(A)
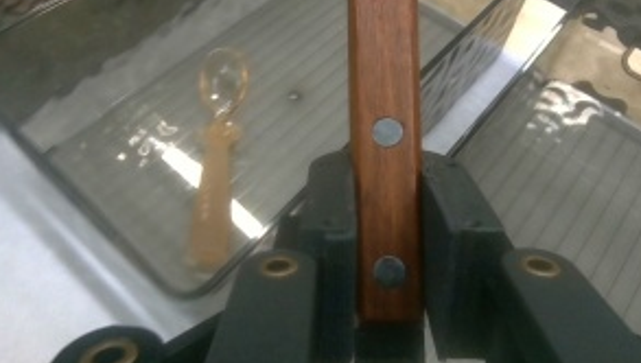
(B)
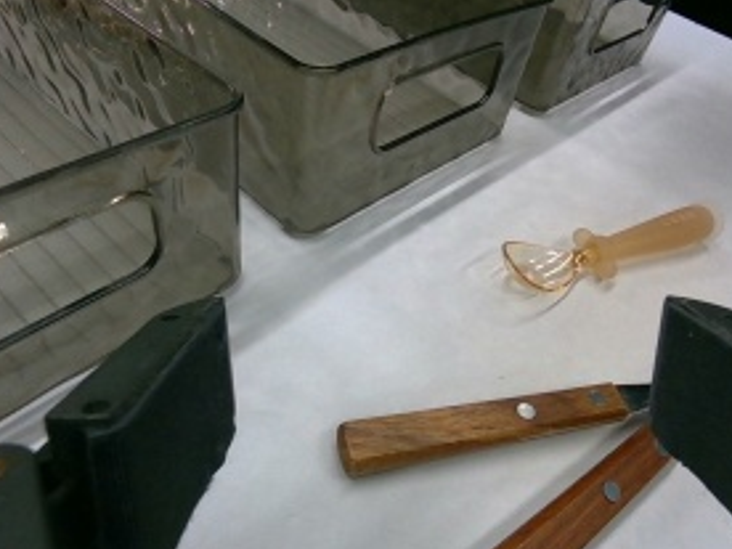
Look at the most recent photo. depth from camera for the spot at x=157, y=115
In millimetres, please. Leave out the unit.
211
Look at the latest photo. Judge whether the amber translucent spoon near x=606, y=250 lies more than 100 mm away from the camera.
yes
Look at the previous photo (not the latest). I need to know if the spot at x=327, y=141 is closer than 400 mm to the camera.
yes
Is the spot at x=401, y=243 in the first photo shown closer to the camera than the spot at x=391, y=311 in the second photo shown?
yes
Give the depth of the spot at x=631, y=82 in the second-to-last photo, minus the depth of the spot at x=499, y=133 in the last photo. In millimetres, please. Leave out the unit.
-48
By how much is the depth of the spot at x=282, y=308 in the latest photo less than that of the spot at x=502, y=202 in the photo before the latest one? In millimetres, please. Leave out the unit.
38
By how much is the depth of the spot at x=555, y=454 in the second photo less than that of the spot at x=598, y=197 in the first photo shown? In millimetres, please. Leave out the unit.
70
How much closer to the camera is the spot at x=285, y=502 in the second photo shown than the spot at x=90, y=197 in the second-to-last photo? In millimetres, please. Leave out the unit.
85
